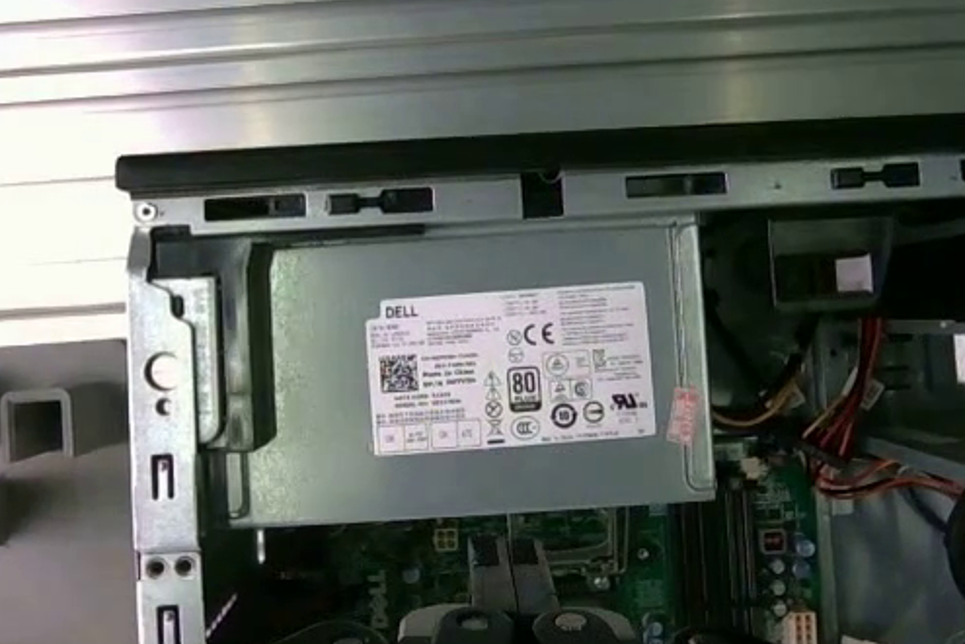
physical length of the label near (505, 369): 78mm
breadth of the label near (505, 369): 42mm
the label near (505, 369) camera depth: 211mm
